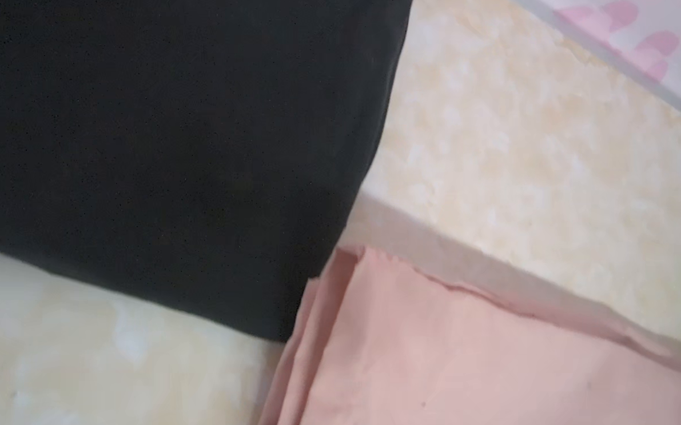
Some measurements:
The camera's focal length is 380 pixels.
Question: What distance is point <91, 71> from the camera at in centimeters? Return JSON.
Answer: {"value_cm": 15.5}

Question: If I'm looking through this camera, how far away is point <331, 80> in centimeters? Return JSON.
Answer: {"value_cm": 18.8}

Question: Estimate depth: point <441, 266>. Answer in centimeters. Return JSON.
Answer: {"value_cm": 24.3}

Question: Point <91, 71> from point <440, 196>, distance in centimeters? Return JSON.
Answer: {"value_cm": 19.6}

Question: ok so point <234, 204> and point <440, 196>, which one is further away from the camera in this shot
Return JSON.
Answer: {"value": "point <440, 196>"}

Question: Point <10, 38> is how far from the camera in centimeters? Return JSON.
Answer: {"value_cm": 14.8}

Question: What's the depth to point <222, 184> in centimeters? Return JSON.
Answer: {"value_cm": 17.0}

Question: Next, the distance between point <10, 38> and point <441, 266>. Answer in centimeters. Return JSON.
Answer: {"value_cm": 23.2}

